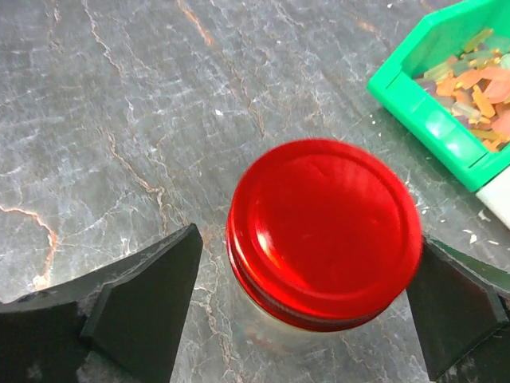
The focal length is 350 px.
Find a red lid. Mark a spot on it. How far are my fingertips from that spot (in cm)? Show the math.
Where the fingertips would meet: pixel (299, 231), depth ≈ 15.0 cm
Red lid: pixel (324, 230), depth ≈ 10.6 cm
Forward = object depth - fingertip depth = 10.6 - 15.0 = -4.4 cm
Right of the fingertips ≈ 0.8 cm
Down from the fingertips ≈ -0.5 cm
Distance = sqrt(forward^2 + right^2 + down^2) = sqrt((-4.4)^2 + 0.8^2 + (-0.5)^2) = 4.5 cm
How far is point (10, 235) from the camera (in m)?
0.202
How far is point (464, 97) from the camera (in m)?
0.321
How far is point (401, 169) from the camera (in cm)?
28.1
